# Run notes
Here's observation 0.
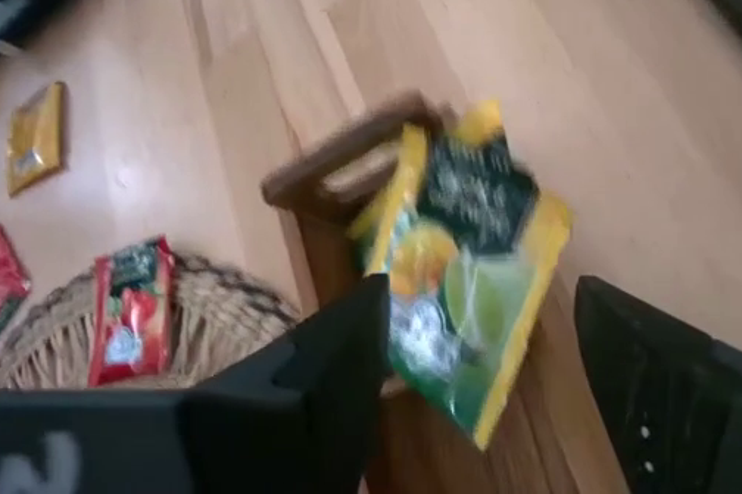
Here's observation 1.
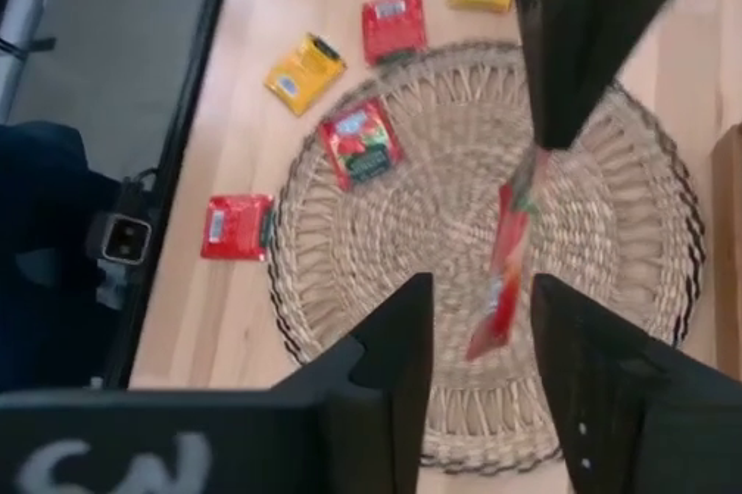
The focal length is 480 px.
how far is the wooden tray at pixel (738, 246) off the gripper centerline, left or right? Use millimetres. Right by 198 millimetres.
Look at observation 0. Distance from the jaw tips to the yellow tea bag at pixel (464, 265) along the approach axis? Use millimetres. Approx. 28 millimetres.
